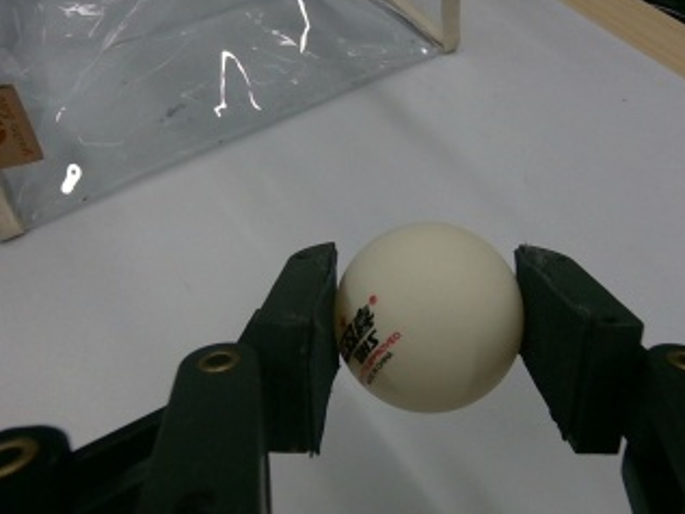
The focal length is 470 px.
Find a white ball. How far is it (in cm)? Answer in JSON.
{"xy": [428, 316], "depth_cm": 7.3}
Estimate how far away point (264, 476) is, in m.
0.050
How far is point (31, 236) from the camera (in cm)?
19.1
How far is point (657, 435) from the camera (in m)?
0.063
